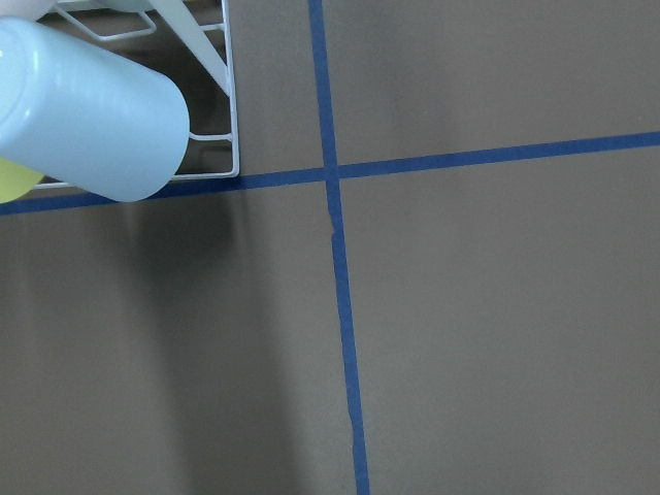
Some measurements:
1. What distance separates pixel <329, 441> from the camera? (in m)
Estimated at 0.353 metres.
2. Pixel <88, 434> is less than 0.26 metres from camera, true?
Nope.
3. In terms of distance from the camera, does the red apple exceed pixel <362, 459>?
I don't see any red apple in this image.
4. Where in the image do you see a light blue cup, and how far from the camera (in m)?
<89, 125>, 0.205 metres
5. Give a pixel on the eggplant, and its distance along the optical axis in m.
No eggplant in view, so I can't say.
